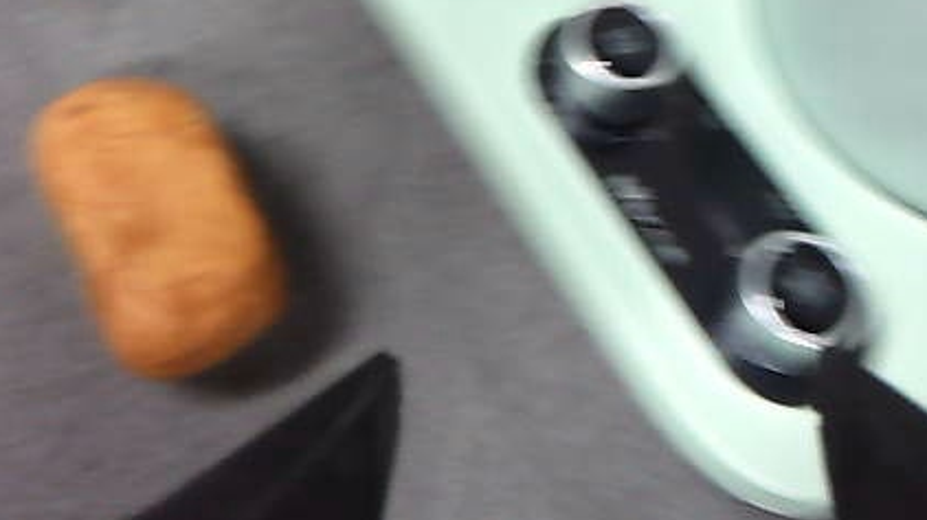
1. Side offset from my fingertips to the potato? [inches]
left 4.9
